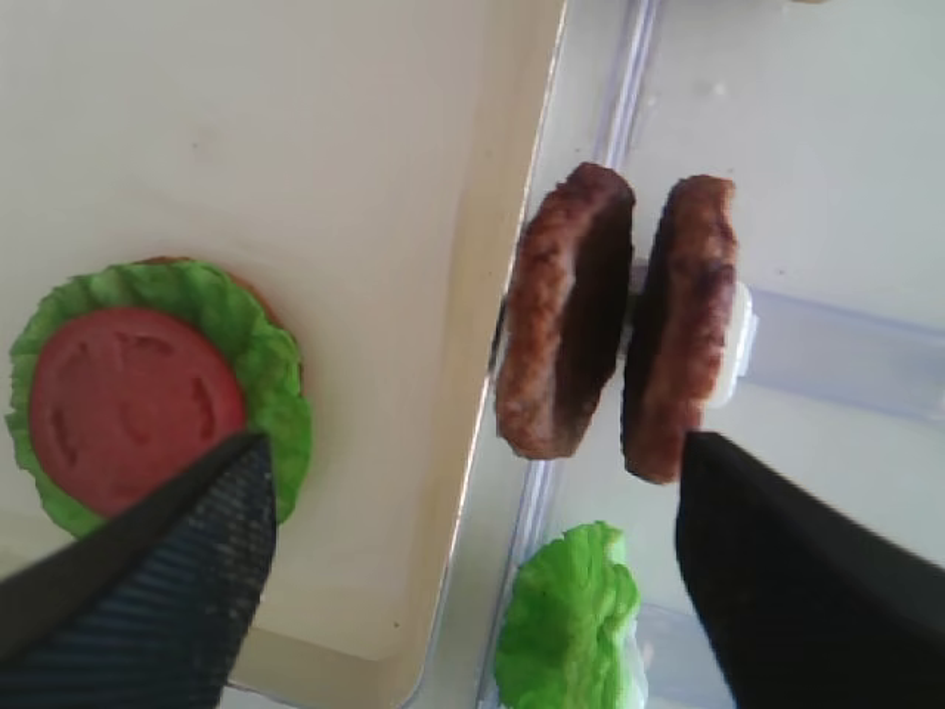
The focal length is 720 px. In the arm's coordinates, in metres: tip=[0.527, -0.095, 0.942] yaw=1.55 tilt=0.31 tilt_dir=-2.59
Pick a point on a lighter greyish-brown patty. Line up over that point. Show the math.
Lighter greyish-brown patty: at (551, 340)
Where the gripper would land: (516, 396)
Error right in the image: about 0.009 m
Error up in the image: about 0.016 m
Image right, in the arm's axes = (cos(yaw), sin(yaw)) = (cos(1.55), sin(1.55)) = (0.021, 1.000)
Image up, in the arm's axes = (-sin(yaw), cos(yaw)) = (-1.000, 0.021)
Move = error right * image right + error up * image up = 0.009 * (0.021, 1.000) + 0.016 * (-1.000, 0.021) = (-0.016, 0.009) m
Target = tip + move = (0.527, -0.095) + (-0.016, 0.009) = (0.511, -0.086) m
Distance to move = sqrt((-0.016)^2 + 0.009^2) = 0.018 m
Lined up before moving (within 0.02 m)? 0.018 < 0.02, so yes
